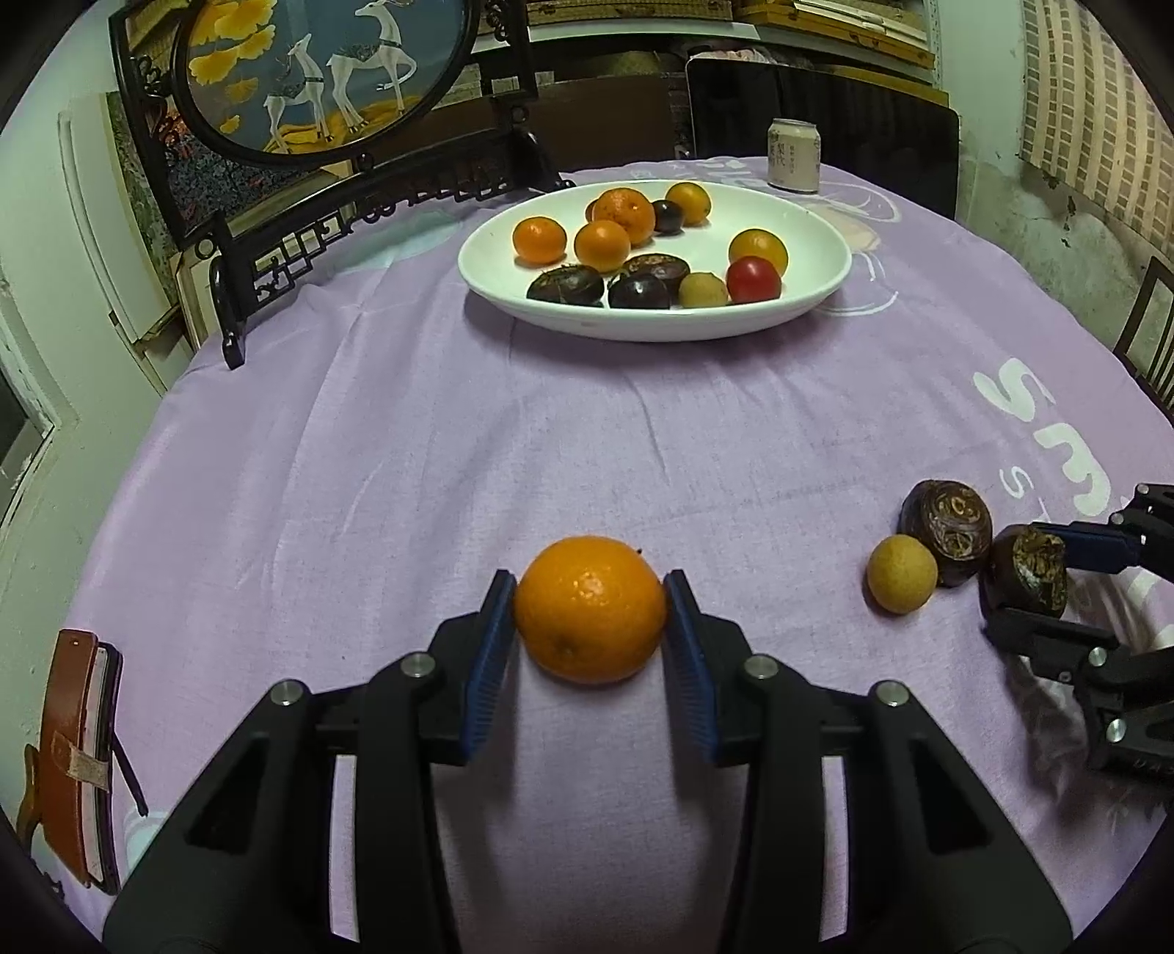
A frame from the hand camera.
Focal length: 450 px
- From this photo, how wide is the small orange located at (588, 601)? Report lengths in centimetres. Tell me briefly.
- Looks like 3.7 centimetres.
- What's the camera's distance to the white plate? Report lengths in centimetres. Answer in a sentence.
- The white plate sits about 24.3 centimetres away.
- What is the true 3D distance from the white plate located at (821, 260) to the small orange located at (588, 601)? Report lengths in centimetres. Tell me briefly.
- Roughly 26.5 centimetres.
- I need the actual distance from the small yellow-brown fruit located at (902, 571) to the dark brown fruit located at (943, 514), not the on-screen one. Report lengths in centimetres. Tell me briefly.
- Just about 3.1 centimetres.
